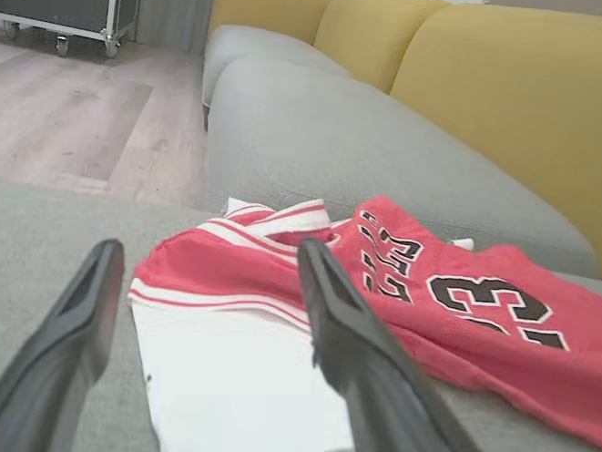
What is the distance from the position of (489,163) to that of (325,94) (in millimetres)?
386

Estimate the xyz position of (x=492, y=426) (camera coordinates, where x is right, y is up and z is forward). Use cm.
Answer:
(9.9, -10.5, 25.7)

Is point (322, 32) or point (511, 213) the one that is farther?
point (322, 32)

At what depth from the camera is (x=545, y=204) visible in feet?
2.868

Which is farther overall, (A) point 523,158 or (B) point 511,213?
(A) point 523,158

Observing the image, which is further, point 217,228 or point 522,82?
point 522,82

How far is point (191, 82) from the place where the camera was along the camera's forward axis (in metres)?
2.428

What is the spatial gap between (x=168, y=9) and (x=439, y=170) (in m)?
3.105

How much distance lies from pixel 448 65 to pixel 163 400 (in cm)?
138.1

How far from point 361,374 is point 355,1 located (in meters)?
2.362

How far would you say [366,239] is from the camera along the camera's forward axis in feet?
1.129

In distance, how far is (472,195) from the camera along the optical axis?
0.736 m

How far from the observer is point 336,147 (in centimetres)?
74.1

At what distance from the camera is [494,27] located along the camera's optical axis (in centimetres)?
123.5

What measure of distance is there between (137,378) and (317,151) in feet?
1.805

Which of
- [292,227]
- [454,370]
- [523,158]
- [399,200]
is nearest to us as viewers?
[454,370]

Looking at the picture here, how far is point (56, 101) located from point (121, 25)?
1.156 m

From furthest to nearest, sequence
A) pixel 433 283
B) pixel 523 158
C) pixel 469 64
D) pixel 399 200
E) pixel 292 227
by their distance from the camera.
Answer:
pixel 469 64 > pixel 523 158 > pixel 399 200 > pixel 433 283 > pixel 292 227

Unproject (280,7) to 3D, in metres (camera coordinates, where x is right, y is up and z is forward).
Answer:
(-0.118, 1.258, 2.566)

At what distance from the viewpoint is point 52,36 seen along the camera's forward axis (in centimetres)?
250.1

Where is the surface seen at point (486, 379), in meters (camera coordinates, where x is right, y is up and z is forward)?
(0.099, -0.084, 0.266)

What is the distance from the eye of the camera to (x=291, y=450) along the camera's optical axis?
7.54 inches

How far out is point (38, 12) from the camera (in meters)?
2.068
